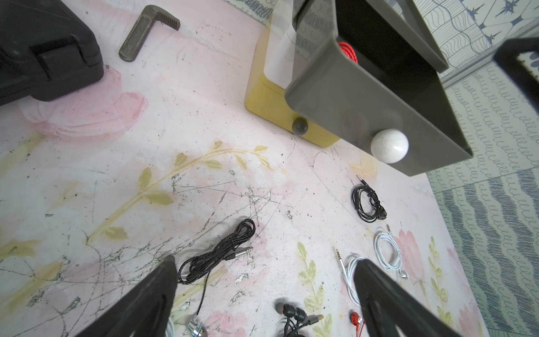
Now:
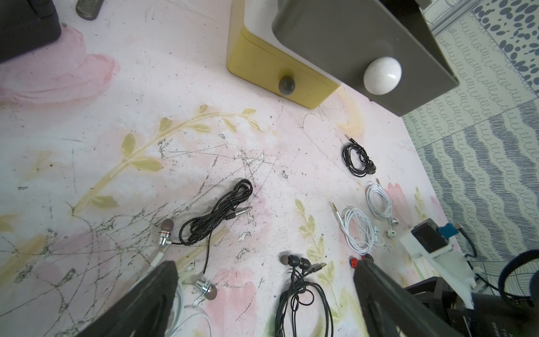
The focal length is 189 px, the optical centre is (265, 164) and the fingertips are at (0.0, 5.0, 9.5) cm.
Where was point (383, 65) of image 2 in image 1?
[389, 138]
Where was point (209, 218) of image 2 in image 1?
[209, 259]
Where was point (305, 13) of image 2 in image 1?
[314, 90]
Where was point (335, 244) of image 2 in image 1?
[336, 294]
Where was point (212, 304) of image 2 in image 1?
out of view
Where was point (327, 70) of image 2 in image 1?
[335, 132]
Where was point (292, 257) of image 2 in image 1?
[287, 306]
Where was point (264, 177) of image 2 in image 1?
[268, 216]
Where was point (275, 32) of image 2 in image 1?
[286, 99]
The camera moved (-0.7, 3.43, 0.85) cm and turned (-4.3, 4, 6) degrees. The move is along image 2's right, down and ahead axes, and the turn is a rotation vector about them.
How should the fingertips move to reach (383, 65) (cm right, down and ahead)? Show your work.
In image 1: (389, 138)
Lens distortion: small, but non-square pixels can throw off triangulation
Estimated depth ~ 16.0 cm
Right of the camera ~ 9.9 cm
Down from the camera ~ -7.8 cm
From the fingertips = (right, down, depth) - fingertips = (9.9, -7.8, 16.0) - (0.0, 5.0, 9.5) = (9.9, -12.8, 6.5) cm
Would the fingertips close on that exact spot? no
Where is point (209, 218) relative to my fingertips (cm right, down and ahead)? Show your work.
In image 1: (209, 259)
Lens distortion: small, but non-square pixels can throw off triangulation
Estimated depth ~ 19.8 cm
Right of the camera ~ -5.9 cm
Down from the camera ~ 5.3 cm
From the fingertips = (right, down, depth) - fingertips = (-5.9, 5.3, 19.8) - (0.0, 5.0, 9.5) = (-5.9, 0.3, 10.3) cm
Would the fingertips close on that exact spot? no
